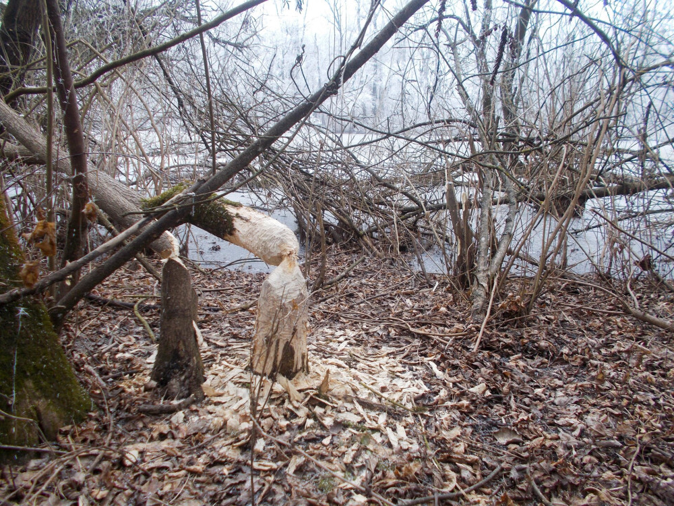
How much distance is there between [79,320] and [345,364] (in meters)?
2.15

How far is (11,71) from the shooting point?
11.9 ft

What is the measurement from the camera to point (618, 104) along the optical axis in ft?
11.6

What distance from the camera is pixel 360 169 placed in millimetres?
6340

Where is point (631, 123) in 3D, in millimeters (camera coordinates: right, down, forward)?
(2978, -1304, 4148)

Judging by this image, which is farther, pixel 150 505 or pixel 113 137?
pixel 113 137

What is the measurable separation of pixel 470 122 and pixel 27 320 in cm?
414

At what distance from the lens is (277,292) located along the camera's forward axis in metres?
2.26

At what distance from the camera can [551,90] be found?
12.7 feet

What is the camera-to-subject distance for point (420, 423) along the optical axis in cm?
225

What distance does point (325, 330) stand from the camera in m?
3.52

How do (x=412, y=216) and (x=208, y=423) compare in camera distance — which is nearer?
(x=208, y=423)

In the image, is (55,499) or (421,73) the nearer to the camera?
(55,499)

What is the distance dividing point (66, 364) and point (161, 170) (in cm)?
304

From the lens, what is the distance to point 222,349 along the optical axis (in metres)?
2.92

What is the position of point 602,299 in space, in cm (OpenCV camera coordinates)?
(261, 46, 403)

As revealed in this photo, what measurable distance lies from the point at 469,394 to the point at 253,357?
1350mm

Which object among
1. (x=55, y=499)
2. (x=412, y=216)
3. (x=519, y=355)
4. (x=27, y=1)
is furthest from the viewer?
(x=412, y=216)

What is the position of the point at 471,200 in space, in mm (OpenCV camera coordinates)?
(1448, -562, 4422)

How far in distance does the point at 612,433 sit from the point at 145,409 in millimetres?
2443

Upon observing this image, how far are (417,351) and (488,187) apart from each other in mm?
1870

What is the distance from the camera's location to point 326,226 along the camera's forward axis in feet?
23.4

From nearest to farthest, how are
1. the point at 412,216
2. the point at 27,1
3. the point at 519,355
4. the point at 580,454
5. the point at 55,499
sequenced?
1. the point at 55,499
2. the point at 580,454
3. the point at 519,355
4. the point at 27,1
5. the point at 412,216
